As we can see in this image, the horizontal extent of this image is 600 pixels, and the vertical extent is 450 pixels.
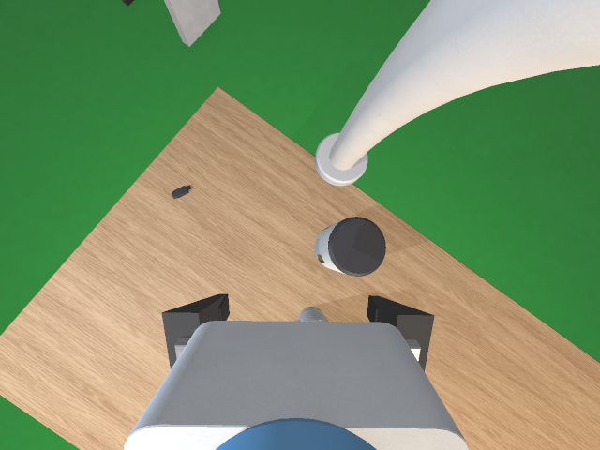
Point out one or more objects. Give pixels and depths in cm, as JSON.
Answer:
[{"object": "can", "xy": [352, 247], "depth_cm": 28.3}, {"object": "plug", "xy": [181, 191], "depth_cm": 37.1}]

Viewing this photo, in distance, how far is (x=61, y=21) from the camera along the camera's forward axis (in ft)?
4.367

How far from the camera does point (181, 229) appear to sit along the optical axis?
0.371 m

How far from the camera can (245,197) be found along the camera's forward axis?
387 millimetres

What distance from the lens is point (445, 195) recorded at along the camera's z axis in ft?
4.746

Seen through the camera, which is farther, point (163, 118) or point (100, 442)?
point (163, 118)

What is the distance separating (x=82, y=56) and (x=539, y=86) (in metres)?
2.906

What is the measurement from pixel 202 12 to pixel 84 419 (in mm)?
1801

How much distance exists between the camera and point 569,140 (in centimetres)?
158.3

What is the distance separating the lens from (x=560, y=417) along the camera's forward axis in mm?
398

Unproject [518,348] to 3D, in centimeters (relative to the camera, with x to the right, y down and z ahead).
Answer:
(38.1, 21.5, 40.5)

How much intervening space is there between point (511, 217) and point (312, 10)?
183.8 centimetres

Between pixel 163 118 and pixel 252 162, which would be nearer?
pixel 252 162

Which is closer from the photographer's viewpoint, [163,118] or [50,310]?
[50,310]

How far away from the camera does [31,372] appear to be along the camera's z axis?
329 mm

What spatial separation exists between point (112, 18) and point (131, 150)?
0.819 m

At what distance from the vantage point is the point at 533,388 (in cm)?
39.9

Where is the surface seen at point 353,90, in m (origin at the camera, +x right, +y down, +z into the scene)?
(0.340, -0.848, 1.465)
